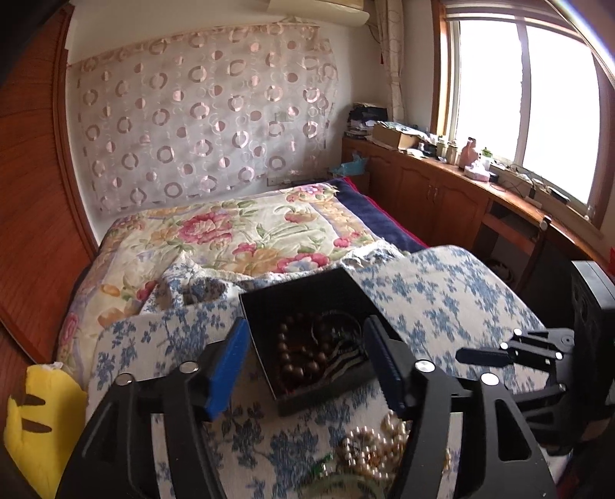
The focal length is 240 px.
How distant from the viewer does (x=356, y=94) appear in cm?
180.7

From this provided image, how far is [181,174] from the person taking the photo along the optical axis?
5.440ft

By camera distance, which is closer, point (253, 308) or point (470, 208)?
point (253, 308)

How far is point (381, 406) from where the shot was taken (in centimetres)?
19.7

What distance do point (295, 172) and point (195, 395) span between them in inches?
84.78

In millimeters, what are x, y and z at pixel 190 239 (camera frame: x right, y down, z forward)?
(-521, -98, 959)

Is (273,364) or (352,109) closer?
(273,364)

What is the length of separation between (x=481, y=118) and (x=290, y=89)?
1559 millimetres

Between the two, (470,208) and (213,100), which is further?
(213,100)

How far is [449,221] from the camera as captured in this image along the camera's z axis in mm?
1263

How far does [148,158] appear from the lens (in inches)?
57.27

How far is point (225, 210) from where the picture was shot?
116.8cm

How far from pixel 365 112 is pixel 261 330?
2.108m

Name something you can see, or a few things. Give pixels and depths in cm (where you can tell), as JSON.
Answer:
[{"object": "brown wooden bead bracelet", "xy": [297, 356]}, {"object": "yellow plush toy", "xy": [39, 417]}, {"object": "black open box", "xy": [307, 304], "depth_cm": 28.1}, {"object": "pearl necklace", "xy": [379, 449]}, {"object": "floral quilt", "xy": [230, 237], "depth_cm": 96.7}]

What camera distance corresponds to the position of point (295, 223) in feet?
3.519

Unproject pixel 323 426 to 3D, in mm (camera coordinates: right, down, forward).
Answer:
(16, 156, 183)

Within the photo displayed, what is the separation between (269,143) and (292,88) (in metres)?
0.540

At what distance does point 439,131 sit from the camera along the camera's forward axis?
149.9 cm
